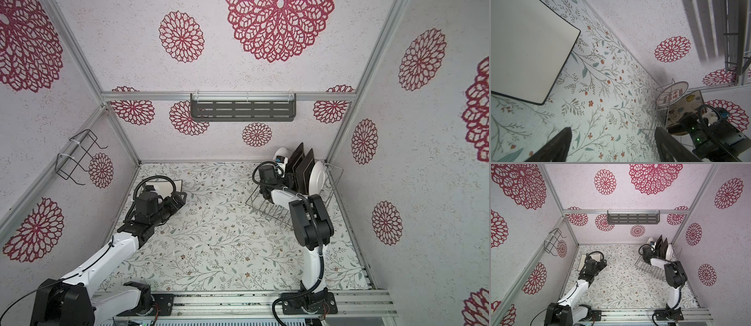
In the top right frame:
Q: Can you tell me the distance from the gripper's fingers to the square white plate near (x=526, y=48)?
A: 23.9 centimeters.
